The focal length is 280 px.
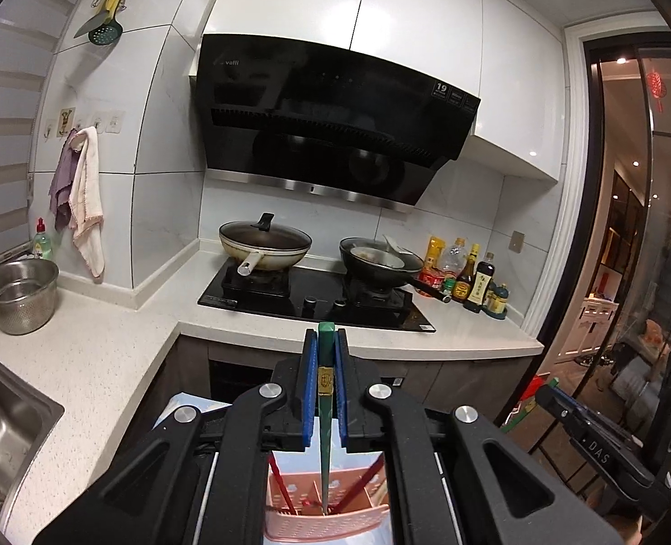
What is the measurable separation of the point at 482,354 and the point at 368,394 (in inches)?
36.59

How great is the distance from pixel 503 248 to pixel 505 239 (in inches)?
1.98

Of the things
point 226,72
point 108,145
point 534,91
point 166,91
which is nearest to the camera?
point 108,145

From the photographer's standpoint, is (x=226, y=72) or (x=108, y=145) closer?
(x=108, y=145)

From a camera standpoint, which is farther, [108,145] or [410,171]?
[410,171]

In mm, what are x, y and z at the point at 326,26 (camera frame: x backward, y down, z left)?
(-586, -730, 17)

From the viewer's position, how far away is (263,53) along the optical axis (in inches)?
23.36

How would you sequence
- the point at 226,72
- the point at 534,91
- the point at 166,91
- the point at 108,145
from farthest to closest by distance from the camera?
the point at 534,91 > the point at 226,72 > the point at 166,91 > the point at 108,145

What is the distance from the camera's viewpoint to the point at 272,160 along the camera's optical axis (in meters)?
0.980

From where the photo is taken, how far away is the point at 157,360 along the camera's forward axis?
1.631ft

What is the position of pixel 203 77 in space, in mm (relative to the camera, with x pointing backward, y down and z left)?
(-618, -586, 395)

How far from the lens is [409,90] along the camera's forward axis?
2.256 ft

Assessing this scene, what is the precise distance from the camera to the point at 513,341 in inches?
35.93

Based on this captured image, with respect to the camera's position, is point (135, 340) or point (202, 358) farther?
point (202, 358)

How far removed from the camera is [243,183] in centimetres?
109.6

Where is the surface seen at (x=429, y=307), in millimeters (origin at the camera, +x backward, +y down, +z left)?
(-1088, 145, -385)

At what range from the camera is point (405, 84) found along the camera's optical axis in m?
0.674

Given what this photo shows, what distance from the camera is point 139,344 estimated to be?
497 mm

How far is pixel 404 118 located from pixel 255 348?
805 mm

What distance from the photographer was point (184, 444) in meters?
0.054

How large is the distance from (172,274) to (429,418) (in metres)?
0.979

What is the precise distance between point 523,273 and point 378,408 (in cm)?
131.9

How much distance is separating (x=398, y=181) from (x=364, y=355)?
0.693 m
